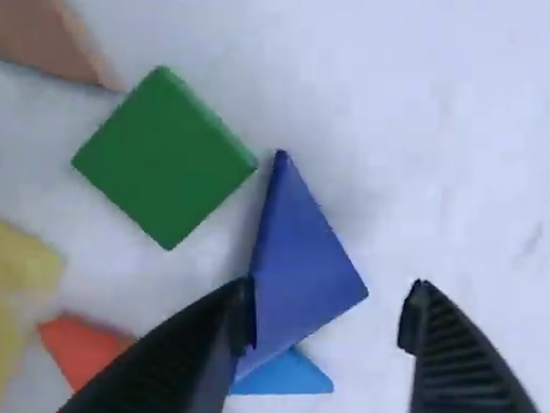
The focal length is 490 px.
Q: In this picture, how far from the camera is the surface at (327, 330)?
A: 150 millimeters
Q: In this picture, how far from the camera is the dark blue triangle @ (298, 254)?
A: 130 millimeters
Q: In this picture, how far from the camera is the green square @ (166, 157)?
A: 126 millimeters
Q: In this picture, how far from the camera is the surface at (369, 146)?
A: 133 millimeters
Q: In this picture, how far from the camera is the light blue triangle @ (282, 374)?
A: 147 millimeters
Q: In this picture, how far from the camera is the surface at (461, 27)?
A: 124 millimeters
